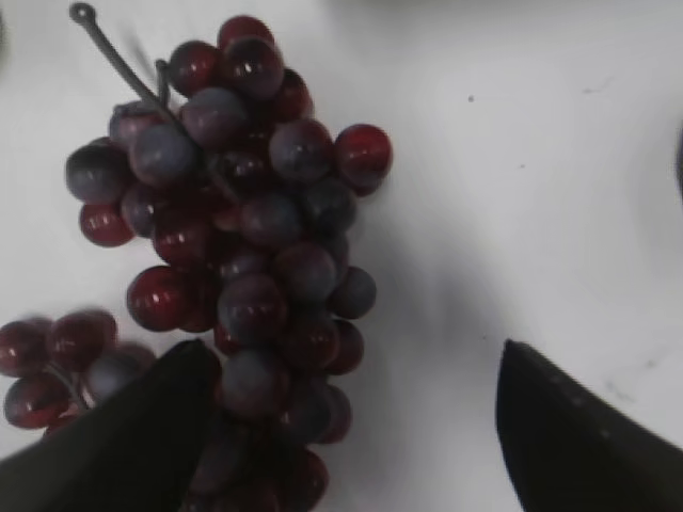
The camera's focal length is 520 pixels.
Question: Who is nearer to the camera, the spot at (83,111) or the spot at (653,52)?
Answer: Measured from the camera, the closer of the spot at (83,111) and the spot at (653,52) is the spot at (83,111).

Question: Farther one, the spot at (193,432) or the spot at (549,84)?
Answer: Between the spot at (193,432) and the spot at (549,84), the more distant from the lens is the spot at (549,84).

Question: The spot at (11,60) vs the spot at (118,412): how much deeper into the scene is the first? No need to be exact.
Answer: The depth of the spot at (11,60) minus the depth of the spot at (118,412) comes out to 99 mm.

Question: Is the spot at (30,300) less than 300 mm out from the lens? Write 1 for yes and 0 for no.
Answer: 1

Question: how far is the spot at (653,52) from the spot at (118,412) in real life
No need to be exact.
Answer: Measured point to point, the spot at (118,412) and the spot at (653,52) are 250 mm apart.

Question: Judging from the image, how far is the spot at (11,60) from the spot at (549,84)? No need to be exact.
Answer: Going straight from the spot at (11,60) to the spot at (549,84) covers 207 mm.

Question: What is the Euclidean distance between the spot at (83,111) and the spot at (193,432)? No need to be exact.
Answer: Straight-line distance, the spot at (83,111) to the spot at (193,432): 135 mm.

